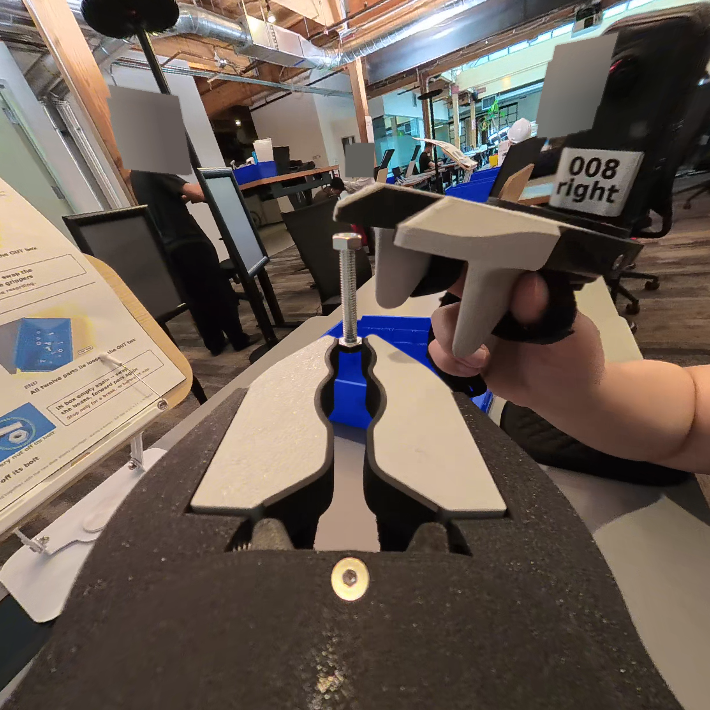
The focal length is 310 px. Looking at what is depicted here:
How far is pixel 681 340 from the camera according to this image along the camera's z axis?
5.205 ft

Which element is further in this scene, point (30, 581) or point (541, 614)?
point (30, 581)

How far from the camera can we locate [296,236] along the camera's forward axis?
1407 mm

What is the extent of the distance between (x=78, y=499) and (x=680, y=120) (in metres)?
2.216

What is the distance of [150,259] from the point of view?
90.4cm

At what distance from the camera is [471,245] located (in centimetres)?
10.0

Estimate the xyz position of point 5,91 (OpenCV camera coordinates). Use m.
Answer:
(-3.053, -2.310, 2.756)

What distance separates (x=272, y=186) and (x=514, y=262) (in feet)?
8.602

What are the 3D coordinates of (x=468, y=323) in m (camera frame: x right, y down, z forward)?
(0.045, -0.013, 0.124)

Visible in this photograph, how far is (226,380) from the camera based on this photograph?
229.0 centimetres

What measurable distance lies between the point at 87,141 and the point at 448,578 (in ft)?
17.376

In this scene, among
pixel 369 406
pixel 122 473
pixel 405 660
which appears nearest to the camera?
pixel 405 660

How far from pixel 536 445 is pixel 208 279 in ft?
7.885

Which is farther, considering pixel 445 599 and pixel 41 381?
pixel 41 381

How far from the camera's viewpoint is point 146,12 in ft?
4.712

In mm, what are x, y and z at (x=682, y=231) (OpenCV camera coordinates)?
(2880, -1091, 2785)

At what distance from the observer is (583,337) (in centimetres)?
18.8

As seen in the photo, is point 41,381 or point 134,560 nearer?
point 134,560

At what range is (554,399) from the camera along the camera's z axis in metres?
0.223

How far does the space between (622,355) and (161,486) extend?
64.5cm

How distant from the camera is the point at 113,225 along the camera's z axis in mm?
800

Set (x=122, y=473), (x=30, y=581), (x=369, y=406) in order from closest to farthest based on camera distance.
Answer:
(x=369, y=406)
(x=30, y=581)
(x=122, y=473)

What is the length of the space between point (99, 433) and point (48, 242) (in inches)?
9.47
